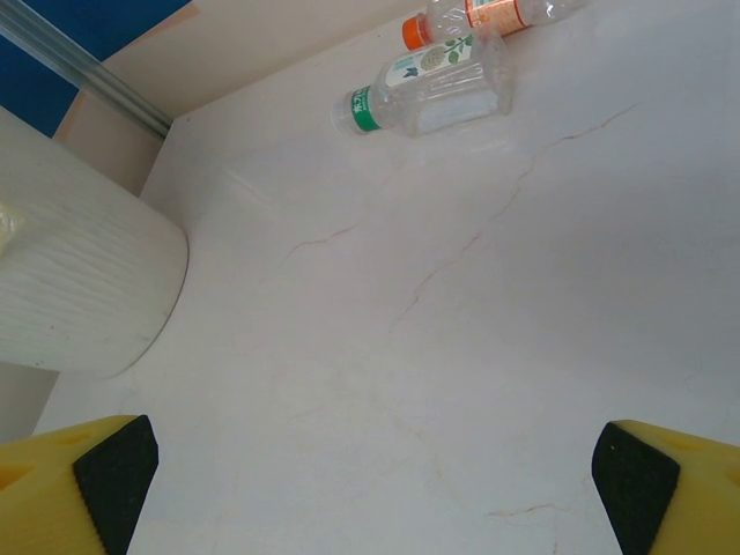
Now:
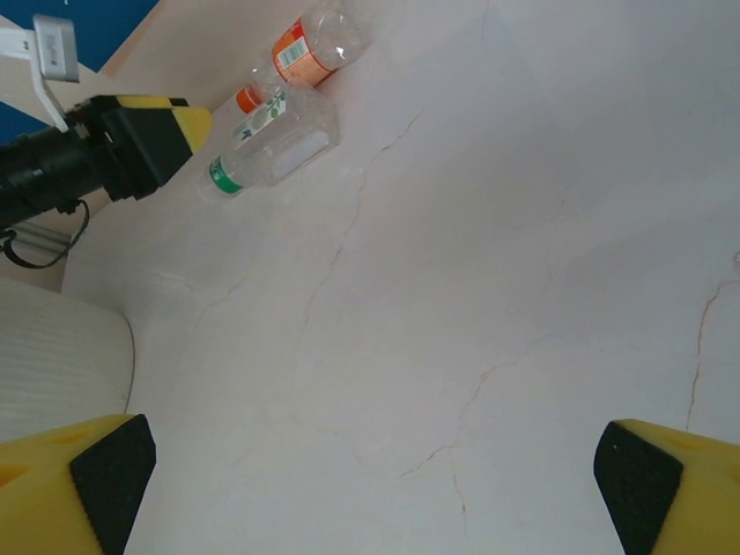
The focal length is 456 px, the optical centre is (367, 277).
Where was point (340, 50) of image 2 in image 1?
[549, 5]
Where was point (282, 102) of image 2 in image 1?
[467, 47]
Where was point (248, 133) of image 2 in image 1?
[413, 71]
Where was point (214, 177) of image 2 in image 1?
[354, 108]
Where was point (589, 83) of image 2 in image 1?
out of view
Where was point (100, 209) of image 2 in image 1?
[213, 100]
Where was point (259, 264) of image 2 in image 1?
[374, 218]
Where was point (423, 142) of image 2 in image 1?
[623, 145]
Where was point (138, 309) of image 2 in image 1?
[225, 218]
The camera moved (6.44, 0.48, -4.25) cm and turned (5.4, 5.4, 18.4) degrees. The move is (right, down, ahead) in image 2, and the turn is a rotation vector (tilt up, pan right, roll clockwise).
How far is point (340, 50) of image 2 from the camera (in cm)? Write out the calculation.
Same point in image 1: (549, 5)
Lens distortion: small
Without the rotation = (549, 5) rotated by (-5.4, -5.4, -18.4) degrees = (413, 32)
Shift in x = 413 - 340 = 73 px
Pixels from centre = 413 - 367 = 46 px
Depth = (focal length · move right - pixels from centre · move ahead) / shift = (456 · 6.44 - 46 · (-4.25)) / 73 = (2936.64 - (-195.5)) / 73 = 3132.14 / 73 = 42.9 cm
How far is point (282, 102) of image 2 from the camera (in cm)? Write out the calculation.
Same point in image 1: (467, 47)
Lens distortion: small
Without the rotation = (467, 47) rotated by (-5.4, -5.4, -18.4) degrees = (354, 88)
Shift in x = 354 - 282 = 72 px
Pixels from centre = 354 - 367 = -13 px
Depth = (focal length · move right - pixels from centre · move ahead) / shift = (456 · 6.44 - (-13) · (-4.25)) / 72 = (2936.64 - 55.25) / 72 = 2881.39 / 72 = 40.0 cm
